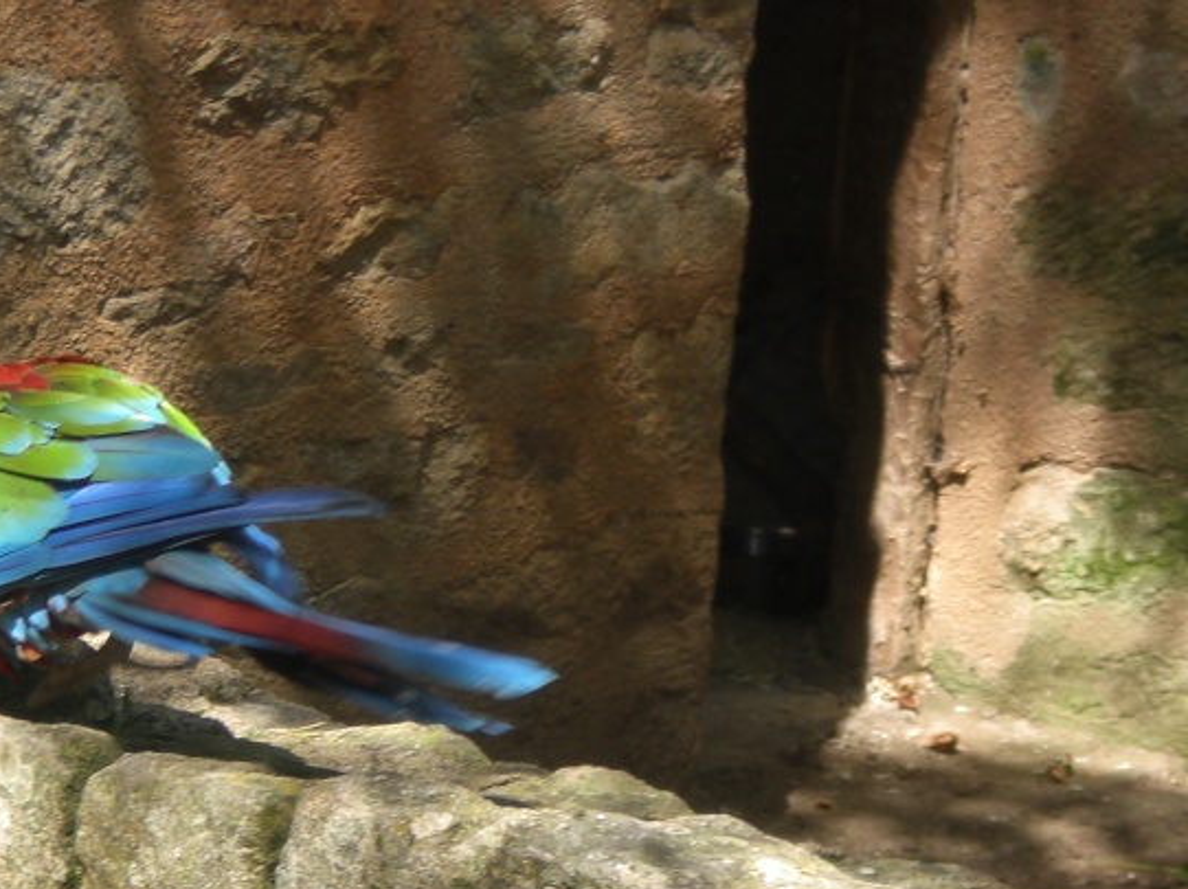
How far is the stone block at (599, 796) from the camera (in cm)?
674.3
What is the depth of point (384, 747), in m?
6.936
